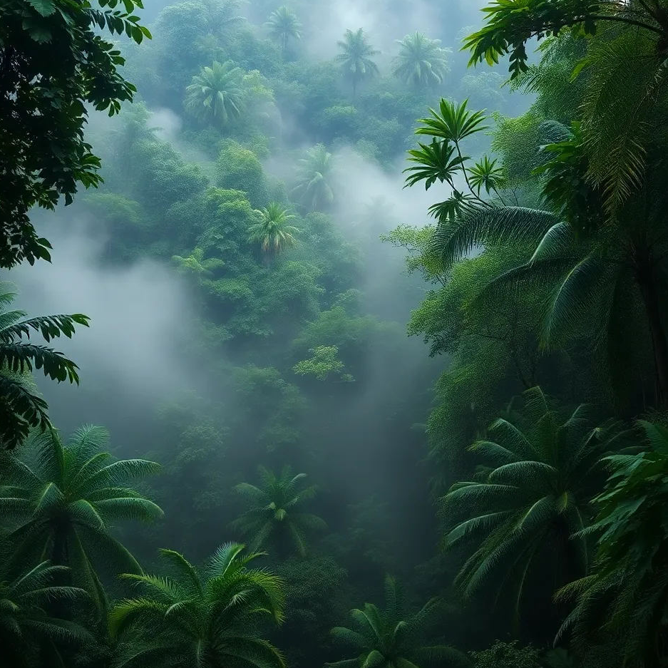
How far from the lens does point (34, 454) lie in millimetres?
24627

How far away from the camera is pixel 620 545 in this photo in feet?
16.1

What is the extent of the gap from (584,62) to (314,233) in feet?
119

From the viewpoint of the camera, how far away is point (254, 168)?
4263cm

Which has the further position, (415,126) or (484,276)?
(415,126)

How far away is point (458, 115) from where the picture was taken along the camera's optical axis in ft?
30.4

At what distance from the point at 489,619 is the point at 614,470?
16.6m

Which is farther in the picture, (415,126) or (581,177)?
(415,126)

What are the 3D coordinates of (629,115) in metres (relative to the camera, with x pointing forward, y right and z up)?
(6.70, 2.91, 2.15)

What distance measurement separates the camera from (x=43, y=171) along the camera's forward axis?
20.4 ft

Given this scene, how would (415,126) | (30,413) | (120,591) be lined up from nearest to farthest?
(30,413) → (120,591) → (415,126)

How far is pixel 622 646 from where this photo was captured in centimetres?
985

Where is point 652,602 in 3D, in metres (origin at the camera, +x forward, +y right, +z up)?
(5.18, 2.40, -2.02)

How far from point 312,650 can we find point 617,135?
18.1 metres

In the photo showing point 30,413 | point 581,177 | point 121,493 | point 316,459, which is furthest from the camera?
point 316,459

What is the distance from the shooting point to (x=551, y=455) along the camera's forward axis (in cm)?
1393

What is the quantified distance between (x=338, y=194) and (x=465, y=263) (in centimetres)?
2942

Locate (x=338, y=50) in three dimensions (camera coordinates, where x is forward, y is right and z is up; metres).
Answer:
(65.23, 0.48, 26.97)

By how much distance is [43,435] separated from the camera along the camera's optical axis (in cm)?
1655

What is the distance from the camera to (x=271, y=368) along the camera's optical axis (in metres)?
32.7

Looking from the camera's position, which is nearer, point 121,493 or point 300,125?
point 121,493

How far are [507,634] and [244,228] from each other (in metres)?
25.5

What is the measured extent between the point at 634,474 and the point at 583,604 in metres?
5.88
